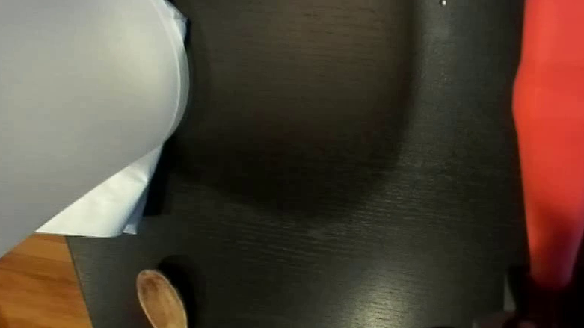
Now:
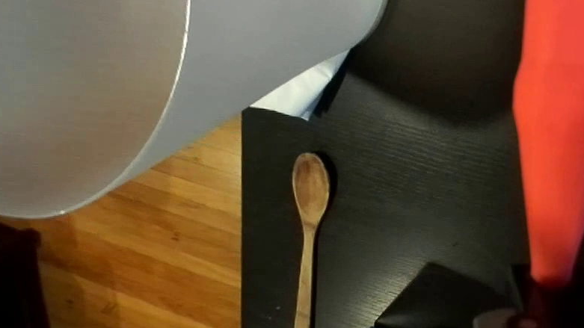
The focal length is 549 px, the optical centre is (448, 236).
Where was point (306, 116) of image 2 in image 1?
[130, 230]
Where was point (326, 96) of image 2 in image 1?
[151, 203]
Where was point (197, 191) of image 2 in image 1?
hidden
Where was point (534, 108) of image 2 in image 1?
moved
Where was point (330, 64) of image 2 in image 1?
[141, 166]
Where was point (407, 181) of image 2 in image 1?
[274, 287]
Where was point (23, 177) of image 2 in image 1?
out of view
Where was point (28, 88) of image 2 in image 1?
out of view
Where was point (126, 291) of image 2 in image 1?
out of view
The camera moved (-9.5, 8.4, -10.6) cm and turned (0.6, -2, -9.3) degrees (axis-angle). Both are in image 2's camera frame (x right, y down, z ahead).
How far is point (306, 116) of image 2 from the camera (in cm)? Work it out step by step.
Same point in image 1: (130, 230)
Lens distortion: small
Corrected for the turn = (130, 230) rotated by (-0.6, 2, 9.3) degrees = (160, 187)
Parallax in x = 160 − 306 = -146 px
Pixels from centre = 160 − 448 = -288 px
Depth = (focal length × move right − pixels from centre × move ahead) / parallax = (549 × (-9.5) − (-288) × (-10.6)) / (-146) = (-5215.5 − 3052.8) / (-146) = -8268.3 / (-146) = 56.6 cm
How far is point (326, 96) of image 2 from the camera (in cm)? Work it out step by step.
Same point in image 1: (151, 203)
Lens distortion: small
Corrected for the turn = (151, 203) rotated by (-0.6, 2, 9.3) degrees = (184, 164)
Parallax in x = 184 − 326 = -142 px
Pixels from centre = 184 − 448 = -264 px
Depth = (focal length × move right − pixels from centre × move ahead) / parallax = (549 × (-9.5) − (-264) × (-10.6)) / (-142) = (-5215.5 − 2798.4) / (-142) = -8013.9 / (-142) = 56.4 cm
